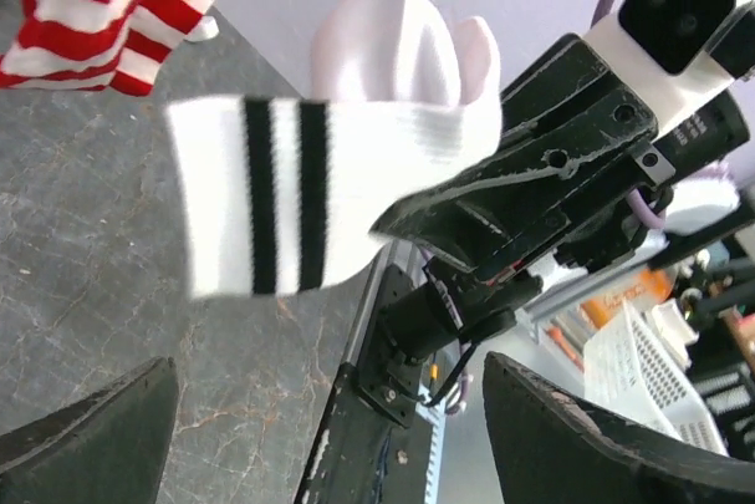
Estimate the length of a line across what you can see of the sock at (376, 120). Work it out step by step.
Real size ≈ 12.3 cm
Edges: (188, 235), (496, 48)
Size in pixels = √((496 - 188)² + (235 - 48)²) = 360 px
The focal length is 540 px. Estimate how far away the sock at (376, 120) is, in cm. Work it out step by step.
Distance from the camera = focal length × real size / size in pixels = 540 × 12.3 / 360 = 18.4 cm
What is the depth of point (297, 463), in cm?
38.5
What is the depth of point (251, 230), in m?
0.19
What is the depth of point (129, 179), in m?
0.41
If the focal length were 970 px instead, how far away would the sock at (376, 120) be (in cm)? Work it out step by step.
Distance from the camera = focal length × real size / size in pixels = 970 × 12.3 / 360 = 33.1 cm
